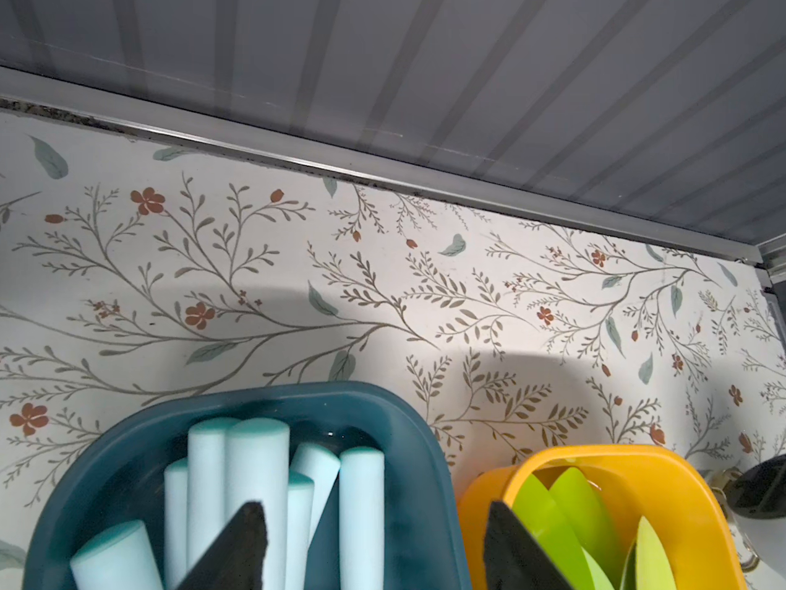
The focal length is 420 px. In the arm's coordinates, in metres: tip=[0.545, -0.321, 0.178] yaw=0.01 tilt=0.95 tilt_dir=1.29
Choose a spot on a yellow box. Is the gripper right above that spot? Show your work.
Yellow box: pixel (646, 481)
Spot straight below the gripper: (290, 506)
Gap right in the image ≈ 0.232 m
Gap up in the image ≈ 0.010 m
Image right, in the arm's axes = (cos(yaw), sin(yaw)) = (cos(0.01), sin(0.01)) = (1.000, 0.010)
Image up, in the arm's axes = (-sin(yaw), cos(yaw)) = (-0.010, 1.000)
Move = gap right × image right + gap up × image up = 0.232 × (1.000, 0.010) + 0.010 × (-0.010, 1.000) = (0.232, 0.012) m
Goal = tip + move = (0.545, -0.321) + (0.232, 0.012) = (0.777, -0.309) m
Distance to move = √(0.232² + 0.012²) = 0.232 m
Lined up (within 0.02 m)? 0.232 ≥ 0.02, so no
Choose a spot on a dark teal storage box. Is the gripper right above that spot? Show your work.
Dark teal storage box: pixel (423, 545)
Spot straight below the gripper: (290, 506)
Gap right in the image ≈ 0.072 m
Gap up in the image ≈ -0.018 m
Image right, in the arm's axes = (cos(yaw), sin(yaw)) = (cos(0.01), sin(0.01)) = (1.000, 0.010)
Image up, in the arm's axes = (-sin(yaw), cos(yaw)) = (-0.010, 1.000)
Move = gap right × image right + gap up × image up = 0.072 × (1.000, 0.010) + (-0.018) × (-0.010, 1.000) = (0.072, -0.017) m
Goal = tip + move = (0.545, -0.321) + (0.072, -0.017) = (0.617, -0.338) m
Distance to move = √(0.072² + (-0.017)²) = 0.074 m
Lined up (within 0.02 m)? 0.074 ≥ 0.02, so no
